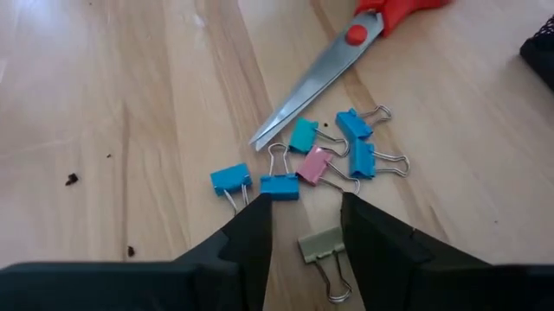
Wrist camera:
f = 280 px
Q: Where along the depth axis is point x=89, y=273, counting from the camera? Tell me briefly.
A: 3.5 centimetres, roughly.
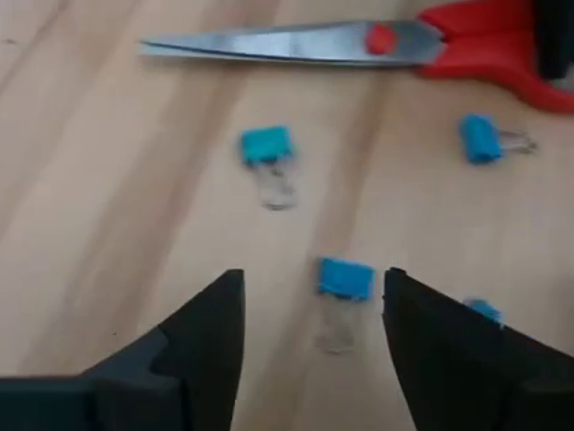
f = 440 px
Q: Where along the depth axis is point x=61, y=231, counting from the camera? Tell me briefly.
A: 12.1 centimetres, roughly.
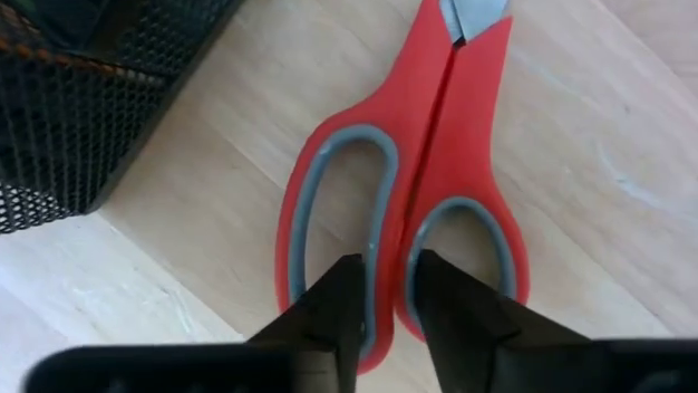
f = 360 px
Q: Where along the depth axis is point x=657, y=197, counting from the camera? Tell me briefly.
A: 8.4 centimetres, roughly.
